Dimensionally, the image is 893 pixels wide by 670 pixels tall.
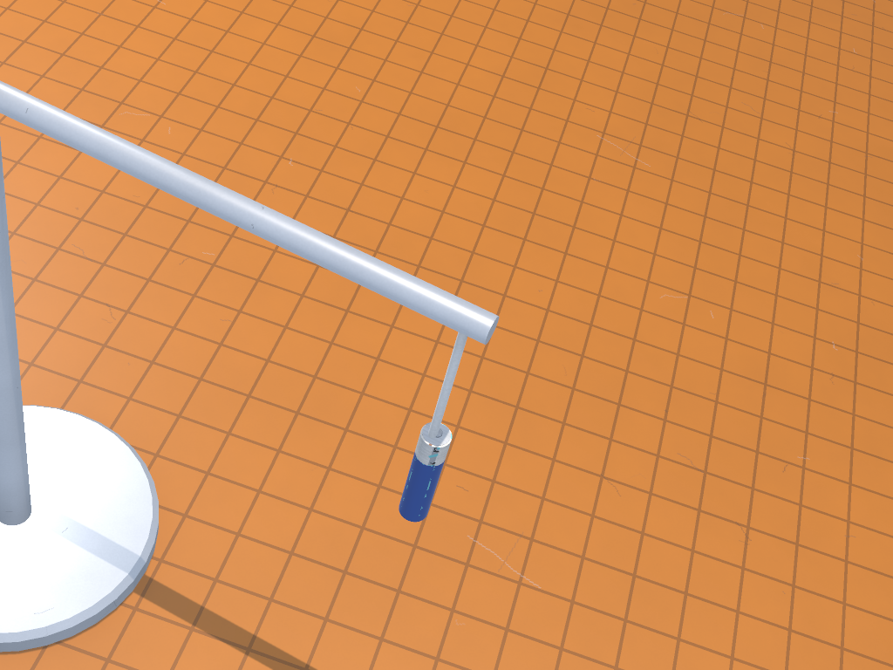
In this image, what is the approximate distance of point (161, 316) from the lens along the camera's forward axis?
0.685m

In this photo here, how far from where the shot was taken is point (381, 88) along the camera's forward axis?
866mm

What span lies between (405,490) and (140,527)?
0.664 feet

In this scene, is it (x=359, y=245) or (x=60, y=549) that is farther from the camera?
(x=359, y=245)

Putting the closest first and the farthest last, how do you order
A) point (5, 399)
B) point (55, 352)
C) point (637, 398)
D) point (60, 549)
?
point (5, 399) < point (60, 549) < point (55, 352) < point (637, 398)

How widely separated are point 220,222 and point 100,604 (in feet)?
0.893

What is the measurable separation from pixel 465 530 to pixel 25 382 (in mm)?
239

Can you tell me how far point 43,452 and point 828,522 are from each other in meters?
0.415

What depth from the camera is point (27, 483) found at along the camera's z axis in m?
0.551

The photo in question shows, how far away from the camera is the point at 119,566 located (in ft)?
1.838

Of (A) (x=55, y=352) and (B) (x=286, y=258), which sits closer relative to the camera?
(A) (x=55, y=352)

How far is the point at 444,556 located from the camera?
615 millimetres

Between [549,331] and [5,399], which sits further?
[549,331]

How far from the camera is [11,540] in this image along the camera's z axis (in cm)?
55.9

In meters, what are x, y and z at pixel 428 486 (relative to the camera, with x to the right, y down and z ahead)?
(-0.006, 0.051, 0.417)

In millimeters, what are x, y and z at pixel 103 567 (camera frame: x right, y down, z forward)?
(-155, 105, 558)

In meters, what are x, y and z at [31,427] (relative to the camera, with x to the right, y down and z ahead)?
(-0.202, 0.045, 0.602)

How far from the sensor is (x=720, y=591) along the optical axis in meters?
0.633

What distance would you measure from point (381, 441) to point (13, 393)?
0.212 m

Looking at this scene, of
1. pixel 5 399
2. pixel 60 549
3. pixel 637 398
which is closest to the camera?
pixel 5 399

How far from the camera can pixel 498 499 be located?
645 millimetres

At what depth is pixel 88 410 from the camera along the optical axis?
0.632 metres

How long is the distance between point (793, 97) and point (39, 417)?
0.632 metres
